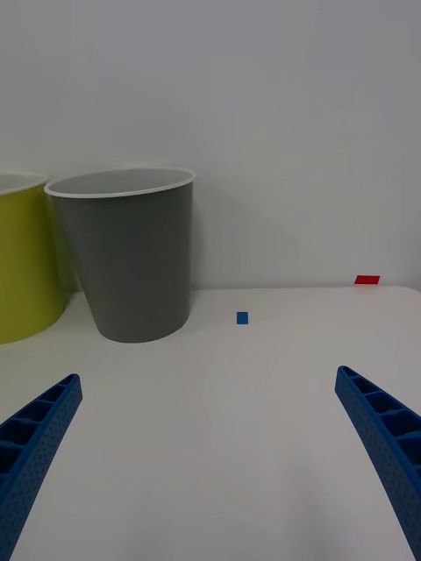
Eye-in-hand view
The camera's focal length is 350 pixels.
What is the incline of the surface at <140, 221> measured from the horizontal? around 79°
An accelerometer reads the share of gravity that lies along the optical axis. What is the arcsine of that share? around 27°
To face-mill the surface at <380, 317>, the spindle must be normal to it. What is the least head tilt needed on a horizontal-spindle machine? around 90°
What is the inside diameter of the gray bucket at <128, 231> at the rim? around 19.3 centimeters
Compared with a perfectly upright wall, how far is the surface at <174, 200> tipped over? around 11°
